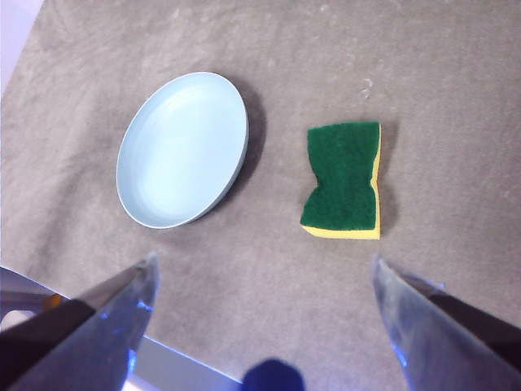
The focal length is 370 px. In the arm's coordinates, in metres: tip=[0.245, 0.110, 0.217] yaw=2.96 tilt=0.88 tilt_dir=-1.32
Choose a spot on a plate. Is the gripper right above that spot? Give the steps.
Plate: at (183, 148)
Spot straight below the gripper: (378, 317)
Error right in the image ≈ -0.218 m
Error up in the image ≈ 0.208 m
Image right, in the arm's axes = (cos(yaw), sin(yaw)) = (cos(2.96), sin(2.96)) = (-0.984, 0.181)
Image up, in the arm's axes = (-sin(yaw), cos(yaw)) = (-0.181, -0.984)
Move = error right · image right + error up · image up = -0.218 · (-0.984, 0.181) + 0.208 · (-0.181, -0.984) = (0.177, -0.244) m
Goal = tip + move = (0.245, 0.110) + (0.177, -0.244) = (0.422, -0.134) m
Distance to move = √(0.177² + (-0.244)²) = 0.301 m
Lined up (within 0.02 m)? 0.301 ≥ 0.02, so no
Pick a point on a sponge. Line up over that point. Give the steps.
Sponge: at (343, 180)
Spot straight below the gripper: (378, 317)
Error right in the image ≈ -0.010 m
Error up in the image ≈ 0.110 m
Image right, in the arm's axes = (cos(yaw), sin(yaw)) = (cos(2.96), sin(2.96)) = (-0.984, 0.181)
Image up, in the arm's axes = (-sin(yaw), cos(yaw)) = (-0.181, -0.984)
Move = error right · image right + error up · image up = -0.010 · (-0.984, 0.181) + 0.110 · (-0.181, -0.984) = (-0.010, -0.110) m
Goal = tip + move = (0.245, 0.110) + (-0.010, -0.110) = (0.235, 0.000) m
Distance to move = √((-0.010)² + (-0.110)²) = 0.110 m
Lined up before moving (within 0.02 m)? 0.110 ≥ 0.02, so no
